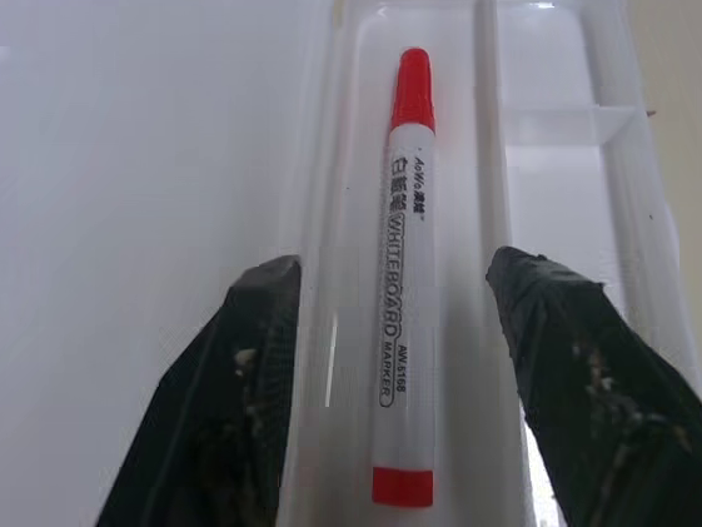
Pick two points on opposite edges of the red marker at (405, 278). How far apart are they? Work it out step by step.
Real size ~ 1.5 cm
Edge pixels: (376, 277), (434, 279)
Size in the image = sqrt((434 - 376)**2 + (279 - 277)**2) = 58 px
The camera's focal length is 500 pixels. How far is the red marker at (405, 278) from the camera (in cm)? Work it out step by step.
Depth = focal length * real size / size in the image = 500 * 1.5 / 58 = 12.9 cm
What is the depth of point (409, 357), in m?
0.116
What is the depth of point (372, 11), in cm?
17.6
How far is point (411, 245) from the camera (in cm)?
12.6
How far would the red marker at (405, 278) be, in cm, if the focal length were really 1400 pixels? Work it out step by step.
Depth = focal length * real size / size in the image = 1400 * 1.5 / 58 = 36.2 cm
